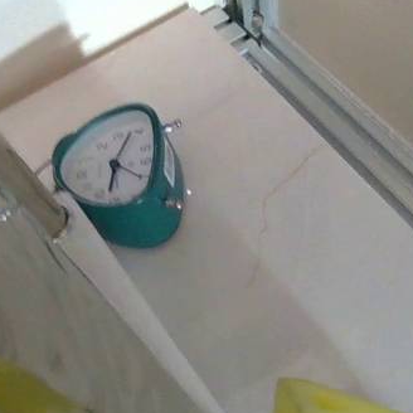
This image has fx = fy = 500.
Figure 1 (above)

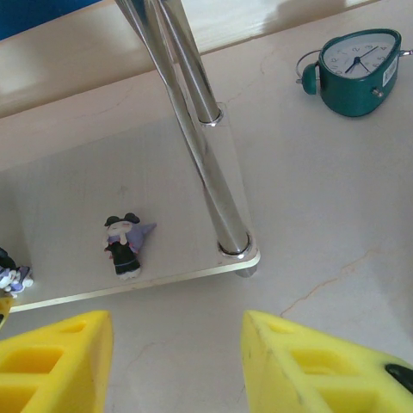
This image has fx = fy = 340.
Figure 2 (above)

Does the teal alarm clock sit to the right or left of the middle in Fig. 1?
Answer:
Left.
